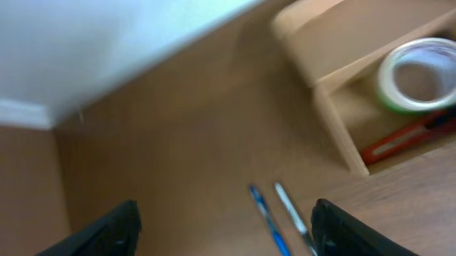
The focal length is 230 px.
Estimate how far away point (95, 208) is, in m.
0.518
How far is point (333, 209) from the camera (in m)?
0.080
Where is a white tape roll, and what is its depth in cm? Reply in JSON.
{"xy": [417, 72], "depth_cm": 35.6}
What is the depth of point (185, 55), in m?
0.488
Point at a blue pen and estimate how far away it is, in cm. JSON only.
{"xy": [257, 195], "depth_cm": 41.1}
